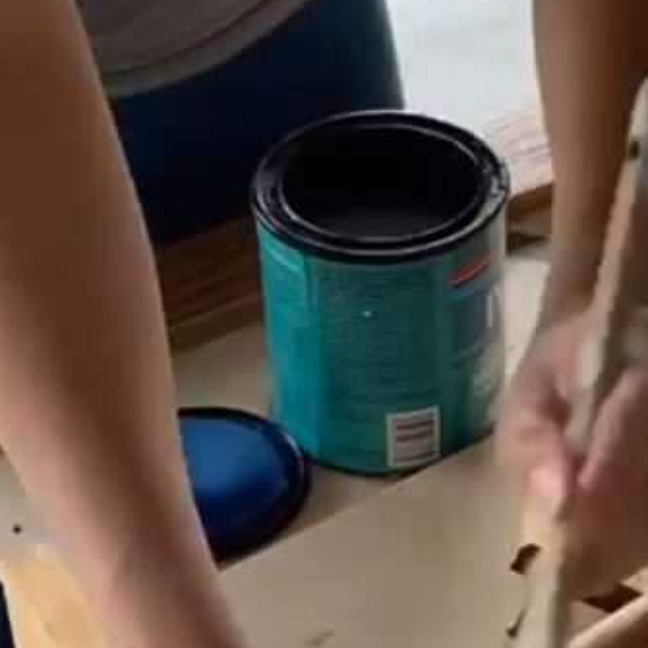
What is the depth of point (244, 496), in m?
0.77
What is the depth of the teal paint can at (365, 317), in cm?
75.4
